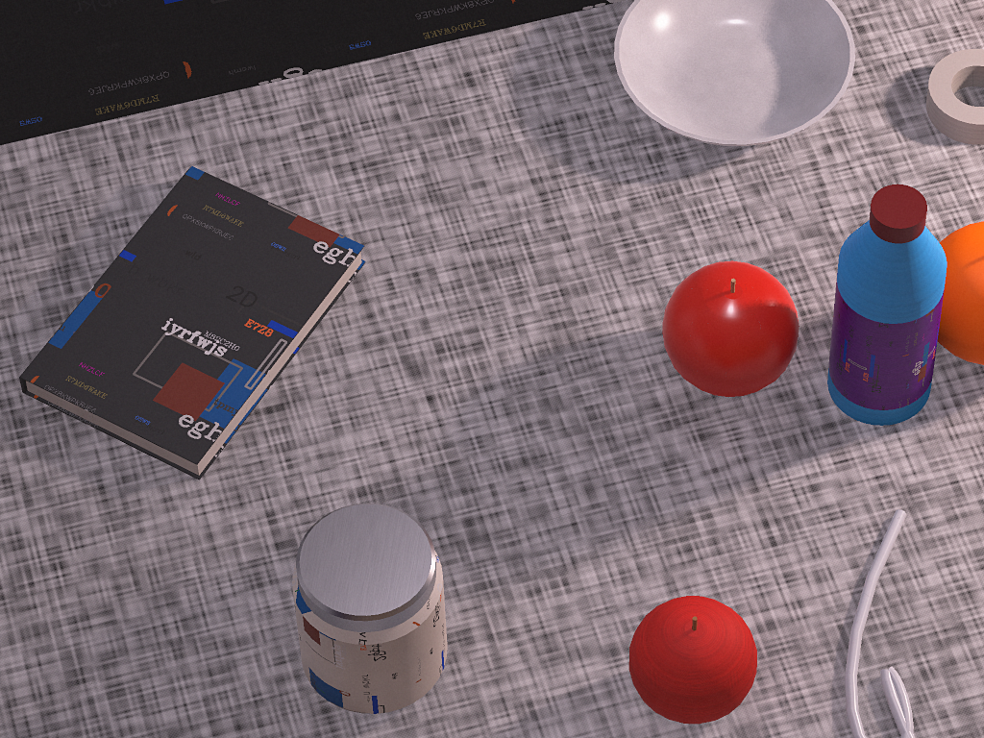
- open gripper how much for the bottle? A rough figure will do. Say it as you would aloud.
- six centimetres
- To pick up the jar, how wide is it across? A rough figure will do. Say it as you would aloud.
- eight centimetres
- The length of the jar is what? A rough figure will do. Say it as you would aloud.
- twelve centimetres
